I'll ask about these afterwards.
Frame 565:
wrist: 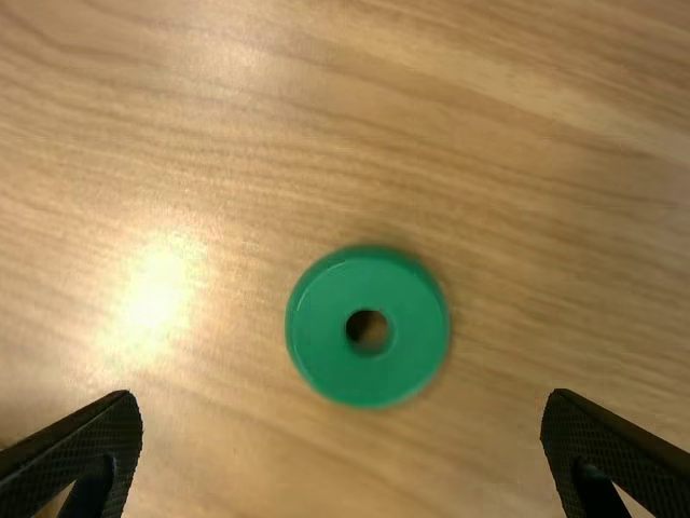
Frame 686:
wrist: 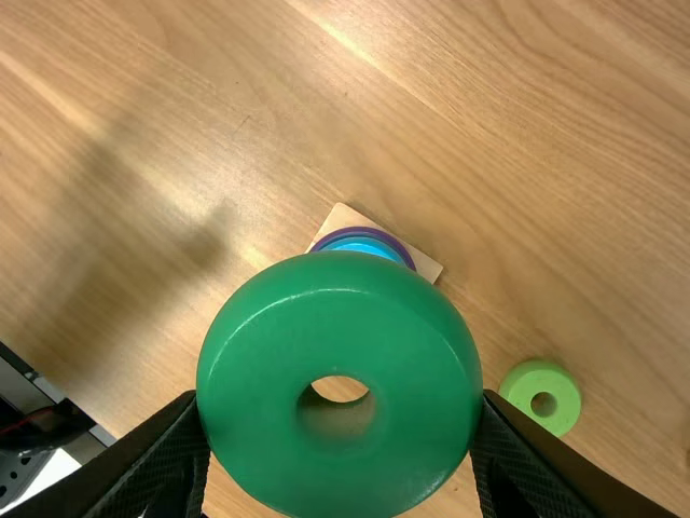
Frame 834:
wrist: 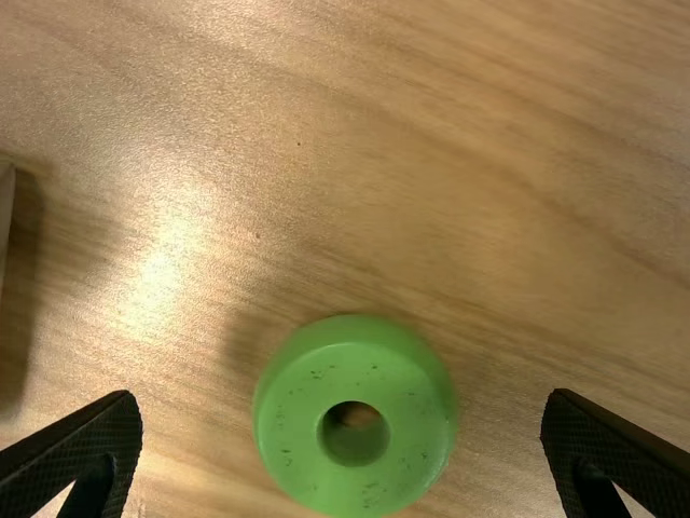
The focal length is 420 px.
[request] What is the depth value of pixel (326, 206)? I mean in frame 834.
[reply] approximately 11.3 centimeters
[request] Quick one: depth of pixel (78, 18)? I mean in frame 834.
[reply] approximately 10.8 centimeters
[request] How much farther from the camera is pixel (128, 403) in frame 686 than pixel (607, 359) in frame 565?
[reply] 16.2 centimeters
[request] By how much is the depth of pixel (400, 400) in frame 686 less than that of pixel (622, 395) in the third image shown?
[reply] 3.7 centimeters
